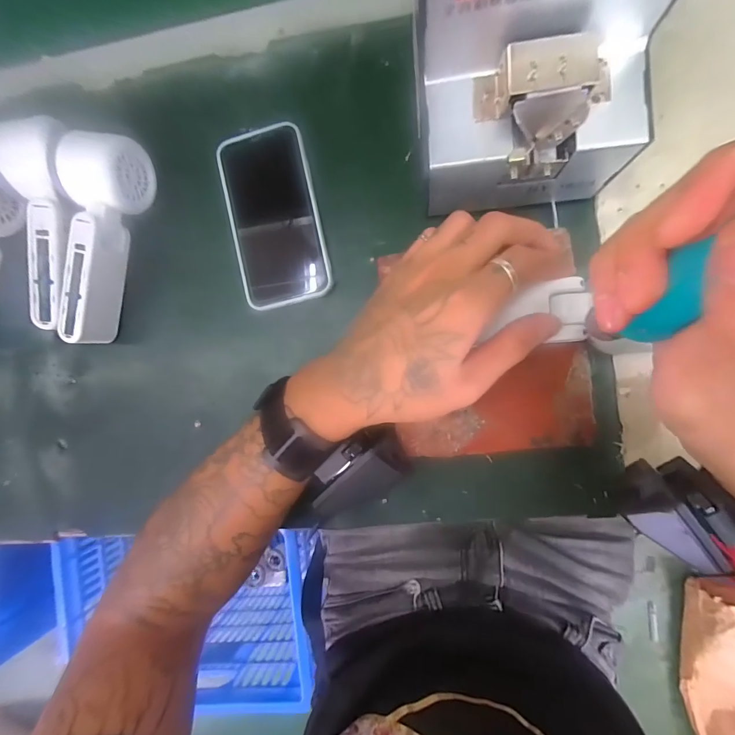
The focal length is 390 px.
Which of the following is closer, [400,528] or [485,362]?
[485,362]

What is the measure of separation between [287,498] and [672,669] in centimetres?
118.2

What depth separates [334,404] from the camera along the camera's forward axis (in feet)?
0.74

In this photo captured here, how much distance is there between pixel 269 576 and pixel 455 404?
95.7 centimetres

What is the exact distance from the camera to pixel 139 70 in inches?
13.28

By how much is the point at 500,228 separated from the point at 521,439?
0.446 ft

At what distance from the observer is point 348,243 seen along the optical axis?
12.44 inches

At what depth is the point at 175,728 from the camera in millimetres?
231

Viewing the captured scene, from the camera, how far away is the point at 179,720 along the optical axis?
0.24 meters

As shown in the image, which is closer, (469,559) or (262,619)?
(469,559)

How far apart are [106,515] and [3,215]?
27.9cm

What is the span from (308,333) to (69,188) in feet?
0.69

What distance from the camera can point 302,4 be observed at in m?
0.33

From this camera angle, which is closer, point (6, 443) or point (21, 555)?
point (6, 443)

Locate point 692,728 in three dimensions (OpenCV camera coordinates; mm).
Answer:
(728, 808, 865)

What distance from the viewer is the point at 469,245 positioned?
0.22 metres

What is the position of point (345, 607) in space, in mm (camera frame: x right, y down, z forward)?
(-24, 268, 430)

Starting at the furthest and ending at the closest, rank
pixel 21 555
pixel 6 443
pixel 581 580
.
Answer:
pixel 21 555, pixel 581 580, pixel 6 443

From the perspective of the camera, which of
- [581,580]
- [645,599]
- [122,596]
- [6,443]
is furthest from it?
[645,599]

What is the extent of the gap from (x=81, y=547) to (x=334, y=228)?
2.545 ft

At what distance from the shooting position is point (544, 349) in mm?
260

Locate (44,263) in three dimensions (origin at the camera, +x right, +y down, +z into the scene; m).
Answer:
(-0.258, -0.083, 0.308)

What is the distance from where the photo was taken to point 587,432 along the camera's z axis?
0.826 feet
